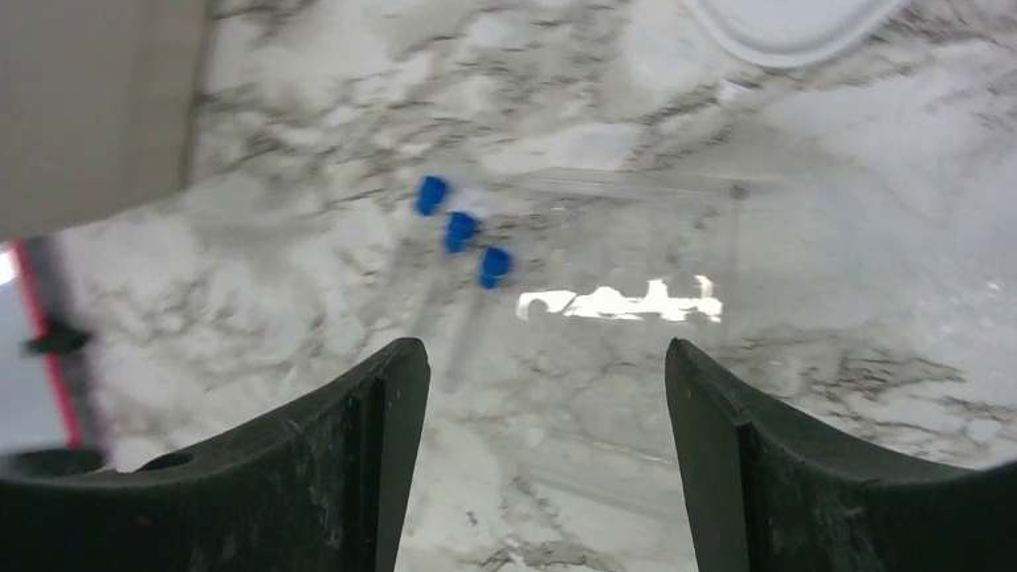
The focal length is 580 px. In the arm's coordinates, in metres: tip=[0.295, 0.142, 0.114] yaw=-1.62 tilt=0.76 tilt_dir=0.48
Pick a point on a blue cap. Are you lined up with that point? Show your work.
Blue cap: at (497, 258)
Going straight down, the gripper lands at: (659, 268)
Error right in the image ≈ -0.074 m
Error up in the image ≈ 0.000 m
Image right, in the arm's axes = (cos(yaw), sin(yaw)) = (cos(-1.62), sin(-1.62)) = (-0.049, -0.999)
Image up, in the arm's axes = (-sin(yaw), cos(yaw)) = (0.999, -0.049)
Move = error right × image right + error up × image up = -0.074 × (-0.049, -0.999) + 0.000 × (0.999, -0.049) = (0.004, 0.074) m
Target = tip + move = (0.295, 0.142) + (0.004, 0.074) = (0.299, 0.216) m
Length of the move = √(0.004² + 0.074²) = 0.074 m
Lined up (within 0.02 m)? 0.074 ≥ 0.02, so no
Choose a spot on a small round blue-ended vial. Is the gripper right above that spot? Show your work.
Small round blue-ended vial: at (461, 223)
Going straight down, the gripper lands at: (659, 268)
Error right in the image ≈ -0.091 m
Error up in the image ≈ 0.016 m
Image right, in the arm's axes = (cos(yaw), sin(yaw)) = (cos(-1.62), sin(-1.62)) = (-0.049, -0.999)
Image up, in the arm's axes = (-sin(yaw), cos(yaw)) = (0.999, -0.049)
Move = error right × image right + error up × image up = -0.091 × (-0.049, -0.999) + 0.016 × (0.999, -0.049) = (0.020, 0.090) m
Target = tip + move = (0.295, 0.142) + (0.020, 0.090) = (0.315, 0.232) m
Length of the move = √(0.020² + 0.090²) = 0.092 m
Lined up (within 0.02 m)? 0.092 ≥ 0.02, so no
